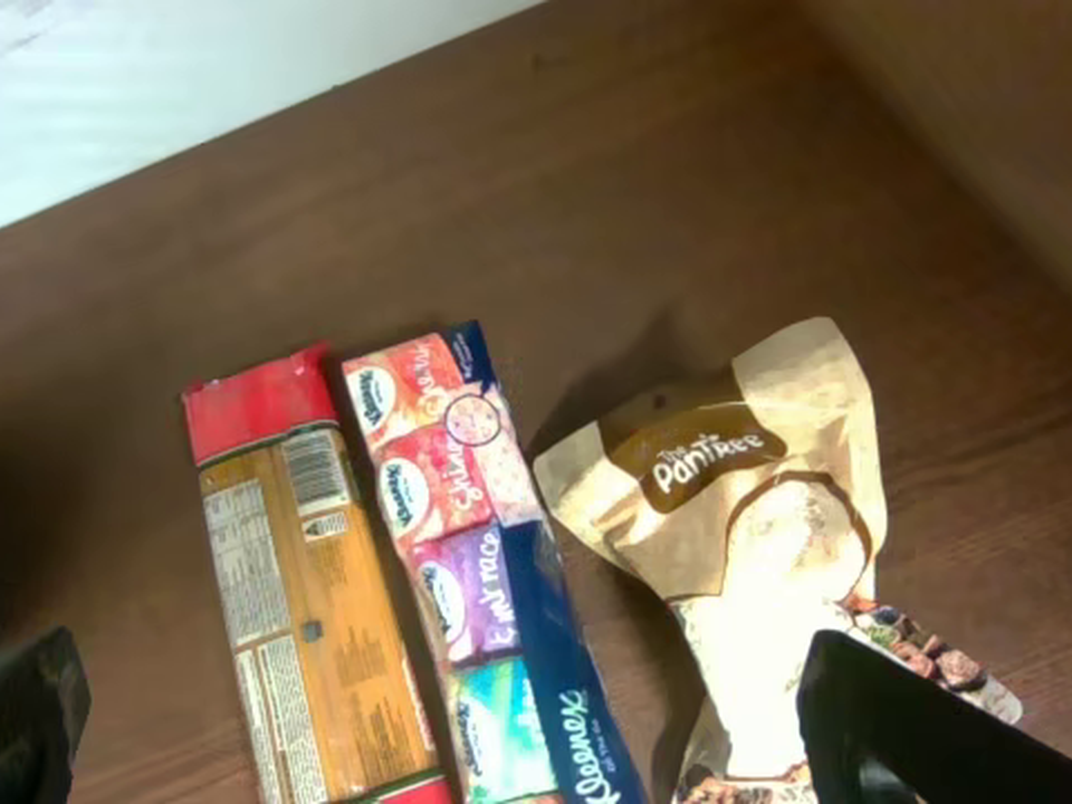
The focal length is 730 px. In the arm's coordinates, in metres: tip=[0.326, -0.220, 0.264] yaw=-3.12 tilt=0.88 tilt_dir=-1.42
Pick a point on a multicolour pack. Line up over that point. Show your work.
Multicolour pack: pixel (532, 724)
Spot straight below the gripper: (527, 714)
Error right in the image ≈ 0.002 m
Error up in the image ≈ -0.004 m
Image right, in the arm's axes = (cos(yaw), sin(yaw)) = (cos(-3.12), sin(-3.12)) = (-1.000, -0.022)
Image up, in the arm's axes = (-sin(yaw), cos(yaw)) = (0.022, -1.000)
Move = error right · image right + error up · image up = 0.002 · (-1.000, -0.022) + (-0.004) · (0.022, -1.000) = (-0.002, 0.004) m
Goal = tip + move = (0.326, -0.220) + (-0.002, 0.004) = (0.324, -0.216) m
Length of the move = √((-0.002)² + 0.004²) = 0.004 m
Already lined up (within 0.02 m)? 0.004 < 0.02, so yes
